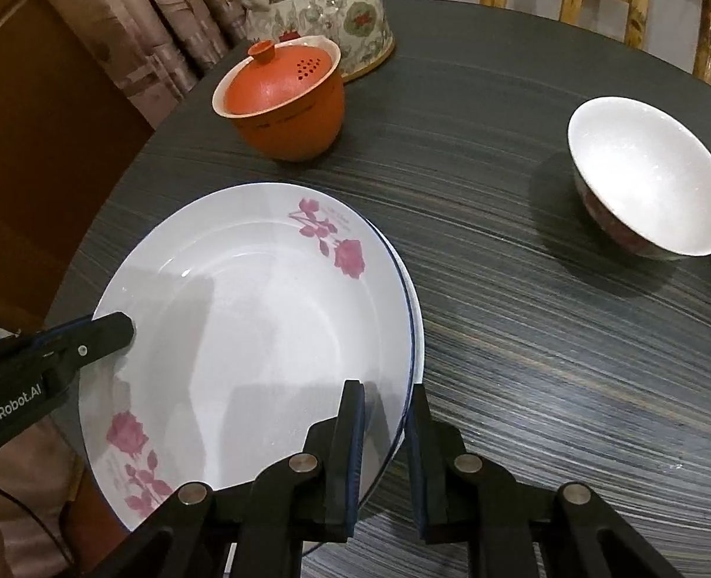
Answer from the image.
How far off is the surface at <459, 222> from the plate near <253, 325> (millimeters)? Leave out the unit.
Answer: 134
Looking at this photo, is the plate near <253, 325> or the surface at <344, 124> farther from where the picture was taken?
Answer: surface at <344, 124>
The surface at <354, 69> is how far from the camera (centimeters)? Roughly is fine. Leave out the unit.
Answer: 28
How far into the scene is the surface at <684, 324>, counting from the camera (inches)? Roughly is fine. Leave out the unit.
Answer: 6
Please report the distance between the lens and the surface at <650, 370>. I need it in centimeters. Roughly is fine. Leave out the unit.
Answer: 15
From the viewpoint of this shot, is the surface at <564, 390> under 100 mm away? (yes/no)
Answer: no
